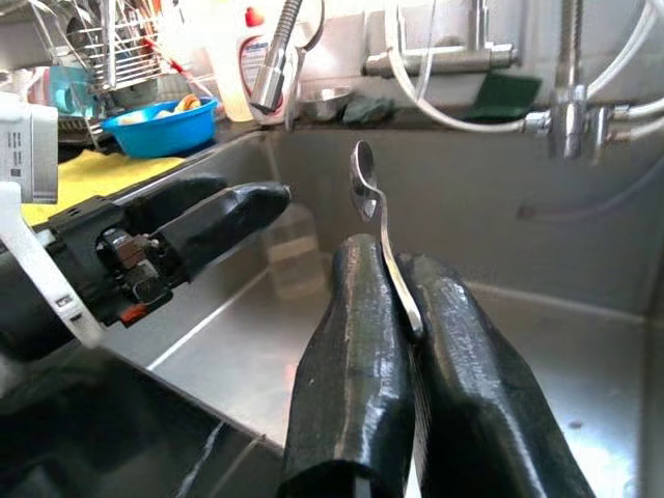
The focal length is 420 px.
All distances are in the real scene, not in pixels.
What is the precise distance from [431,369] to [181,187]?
0.659 ft

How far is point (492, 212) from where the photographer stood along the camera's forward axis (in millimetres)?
486

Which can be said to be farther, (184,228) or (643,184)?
(643,184)

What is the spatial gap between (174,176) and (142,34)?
0.278 meters

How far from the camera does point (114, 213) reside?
0.191 meters

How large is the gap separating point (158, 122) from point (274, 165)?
17.7 cm

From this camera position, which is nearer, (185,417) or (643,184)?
(185,417)

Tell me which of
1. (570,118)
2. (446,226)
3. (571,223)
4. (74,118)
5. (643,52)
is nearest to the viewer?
(570,118)

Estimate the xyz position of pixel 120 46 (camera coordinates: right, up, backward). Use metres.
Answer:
(-0.313, 0.291, -0.621)

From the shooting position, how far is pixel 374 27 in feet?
1.639

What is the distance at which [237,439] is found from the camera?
0.521 ft

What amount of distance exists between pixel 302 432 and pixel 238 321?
55.3cm

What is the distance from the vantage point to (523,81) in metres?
0.448

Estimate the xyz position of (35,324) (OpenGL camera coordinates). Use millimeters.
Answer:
(-125, -35, -176)

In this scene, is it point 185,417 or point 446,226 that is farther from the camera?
point 446,226

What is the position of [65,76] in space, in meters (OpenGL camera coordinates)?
(-0.394, 0.246, -0.620)

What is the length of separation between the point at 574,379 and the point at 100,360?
0.415m

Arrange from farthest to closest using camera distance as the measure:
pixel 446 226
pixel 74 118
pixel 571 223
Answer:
pixel 74 118, pixel 446 226, pixel 571 223

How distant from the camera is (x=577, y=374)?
0.414 m

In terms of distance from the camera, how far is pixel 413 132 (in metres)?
0.494

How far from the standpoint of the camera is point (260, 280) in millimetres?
654

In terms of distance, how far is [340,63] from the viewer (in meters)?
0.562

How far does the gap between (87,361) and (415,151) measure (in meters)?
0.406
